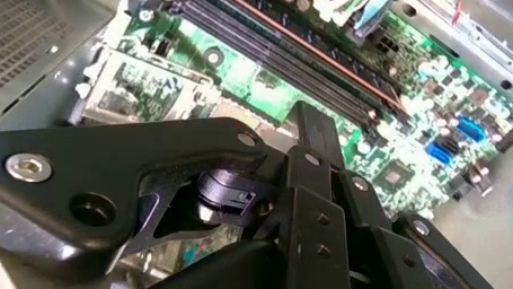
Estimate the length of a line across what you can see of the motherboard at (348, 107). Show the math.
Real size ≈ 23.7 cm
Edges: (162, 4), (491, 187)
Apparent size = √((491 - 162)² + (187 - 4)²) = 376 px
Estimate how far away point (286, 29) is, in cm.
22.5
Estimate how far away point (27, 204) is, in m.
0.063
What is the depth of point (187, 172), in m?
0.099
